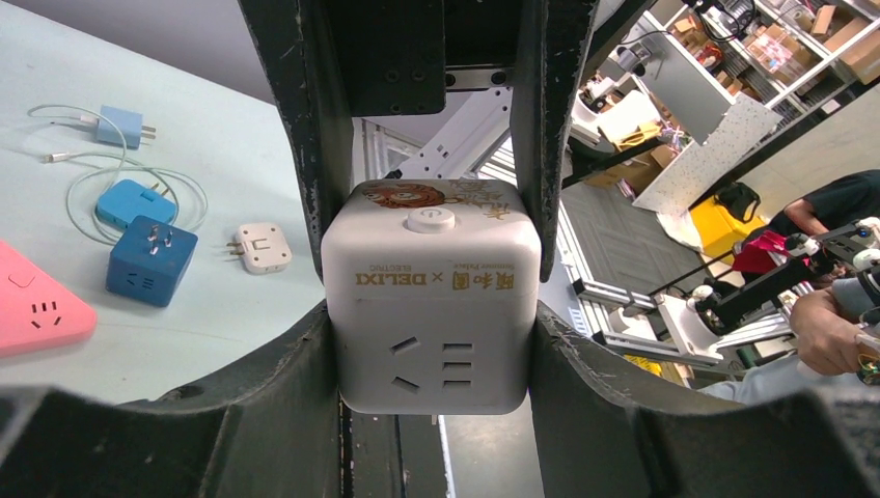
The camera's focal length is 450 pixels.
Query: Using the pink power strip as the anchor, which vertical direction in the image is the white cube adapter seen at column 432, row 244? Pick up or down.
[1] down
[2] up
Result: 2
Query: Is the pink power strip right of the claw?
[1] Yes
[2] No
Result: 2
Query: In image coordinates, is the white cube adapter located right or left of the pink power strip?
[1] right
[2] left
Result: 1
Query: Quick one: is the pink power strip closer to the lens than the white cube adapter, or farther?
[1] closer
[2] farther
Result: 2
